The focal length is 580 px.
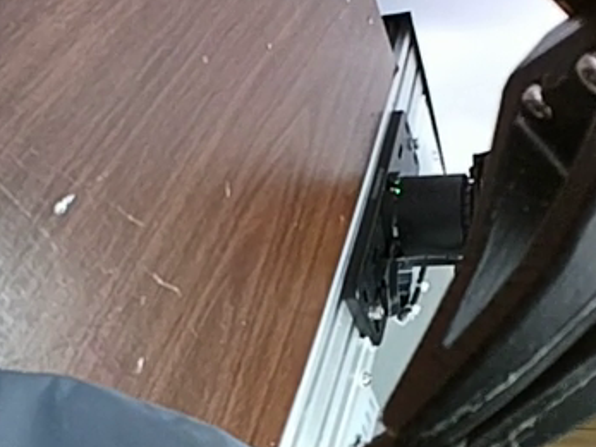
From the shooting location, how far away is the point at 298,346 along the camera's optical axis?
310 millimetres

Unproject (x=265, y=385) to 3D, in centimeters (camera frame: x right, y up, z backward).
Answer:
(-1.6, -8.0, -27.7)

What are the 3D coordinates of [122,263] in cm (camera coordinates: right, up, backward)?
(-5.9, -1.4, -19.0)

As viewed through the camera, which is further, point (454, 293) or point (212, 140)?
point (212, 140)

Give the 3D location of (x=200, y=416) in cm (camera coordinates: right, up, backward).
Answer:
(-4.0, -7.9, -22.6)

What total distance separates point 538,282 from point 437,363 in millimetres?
21

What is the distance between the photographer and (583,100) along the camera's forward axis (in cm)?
8.6

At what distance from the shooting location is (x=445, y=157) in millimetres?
678

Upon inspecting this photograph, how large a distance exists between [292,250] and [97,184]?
146 mm

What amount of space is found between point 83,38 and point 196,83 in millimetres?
65

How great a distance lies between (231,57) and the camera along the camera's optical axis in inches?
10.17

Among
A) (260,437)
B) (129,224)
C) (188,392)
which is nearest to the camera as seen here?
(129,224)

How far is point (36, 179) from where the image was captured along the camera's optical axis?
15.6cm

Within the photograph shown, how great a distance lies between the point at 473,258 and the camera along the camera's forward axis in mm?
95

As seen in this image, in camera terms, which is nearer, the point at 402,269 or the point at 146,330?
the point at 146,330

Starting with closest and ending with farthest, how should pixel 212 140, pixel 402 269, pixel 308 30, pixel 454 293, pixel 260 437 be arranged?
1. pixel 454 293
2. pixel 212 140
3. pixel 260 437
4. pixel 308 30
5. pixel 402 269

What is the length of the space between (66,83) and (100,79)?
0.02 metres

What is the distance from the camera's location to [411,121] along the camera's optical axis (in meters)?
0.55

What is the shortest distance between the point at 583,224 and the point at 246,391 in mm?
218

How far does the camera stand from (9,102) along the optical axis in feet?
0.48

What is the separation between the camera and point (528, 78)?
0.334 feet

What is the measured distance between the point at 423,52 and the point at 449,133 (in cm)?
11.7

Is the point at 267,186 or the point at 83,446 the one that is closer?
the point at 83,446
